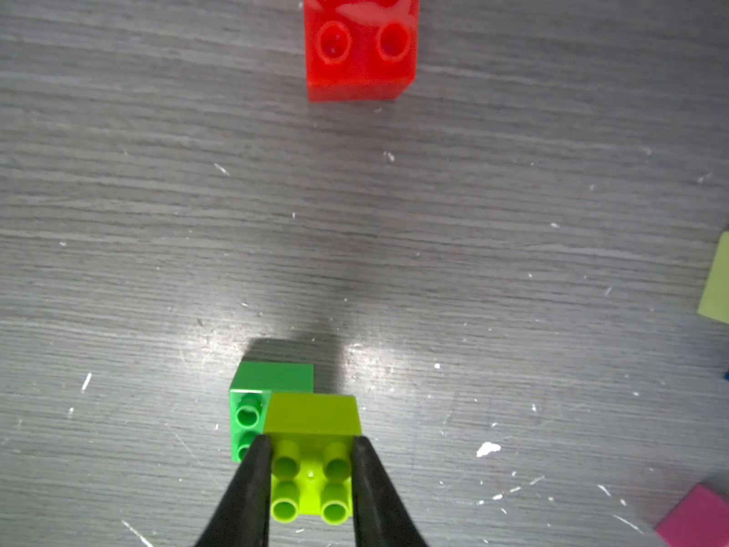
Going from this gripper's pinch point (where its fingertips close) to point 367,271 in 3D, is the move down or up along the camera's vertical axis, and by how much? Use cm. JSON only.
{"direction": "up", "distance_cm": 5.2}

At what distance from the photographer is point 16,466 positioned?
122mm

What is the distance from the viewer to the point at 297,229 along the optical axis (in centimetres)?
11.5

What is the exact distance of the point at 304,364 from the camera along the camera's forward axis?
0.13 metres

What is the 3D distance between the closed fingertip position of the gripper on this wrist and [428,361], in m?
0.06

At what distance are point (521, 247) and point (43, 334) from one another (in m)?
0.20

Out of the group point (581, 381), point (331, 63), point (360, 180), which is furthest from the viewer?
point (581, 381)

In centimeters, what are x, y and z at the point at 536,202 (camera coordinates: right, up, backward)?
(6.3, 2.5, -12.6)

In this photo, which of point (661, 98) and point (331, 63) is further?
point (661, 98)

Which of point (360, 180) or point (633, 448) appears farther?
point (633, 448)

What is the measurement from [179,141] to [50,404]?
4.89 inches

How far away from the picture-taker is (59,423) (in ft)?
0.39

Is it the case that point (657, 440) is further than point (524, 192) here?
Yes

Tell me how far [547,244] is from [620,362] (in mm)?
63

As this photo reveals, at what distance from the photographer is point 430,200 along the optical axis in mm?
120

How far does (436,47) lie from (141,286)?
0.445 feet

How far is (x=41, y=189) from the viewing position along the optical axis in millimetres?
98

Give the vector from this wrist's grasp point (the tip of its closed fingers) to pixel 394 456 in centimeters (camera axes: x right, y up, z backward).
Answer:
(2.6, -2.9, -5.3)

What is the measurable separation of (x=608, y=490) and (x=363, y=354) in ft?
0.46

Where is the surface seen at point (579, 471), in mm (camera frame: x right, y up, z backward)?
(101, -88, -162)

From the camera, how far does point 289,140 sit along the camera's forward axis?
0.353 feet

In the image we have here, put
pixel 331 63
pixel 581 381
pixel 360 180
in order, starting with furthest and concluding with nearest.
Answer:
pixel 581 381
pixel 360 180
pixel 331 63

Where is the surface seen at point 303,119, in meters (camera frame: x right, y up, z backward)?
(-0.022, 0.051, -0.107)

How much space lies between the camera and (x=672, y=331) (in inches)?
5.85

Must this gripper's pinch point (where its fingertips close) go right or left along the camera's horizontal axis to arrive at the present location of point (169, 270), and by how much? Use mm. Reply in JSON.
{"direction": "left", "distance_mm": 64}

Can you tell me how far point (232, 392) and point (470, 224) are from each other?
0.11 metres

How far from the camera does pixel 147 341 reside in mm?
117
